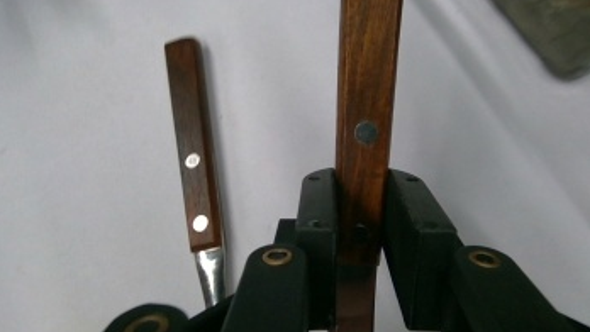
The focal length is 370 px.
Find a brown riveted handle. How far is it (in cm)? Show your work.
Location: (185, 73)
Edges: (178, 146), (210, 142)
Size in pixels = sqrt((210 - 178)^2 + (146 - 142)^2) = 32 px
Physical size: about 1.4 cm
Distance = focal length * physical size / size in pixels = 370 * 1.4 / 32 = 16.2 cm
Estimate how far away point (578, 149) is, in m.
0.147
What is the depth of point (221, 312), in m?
0.064
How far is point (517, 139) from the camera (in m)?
0.150
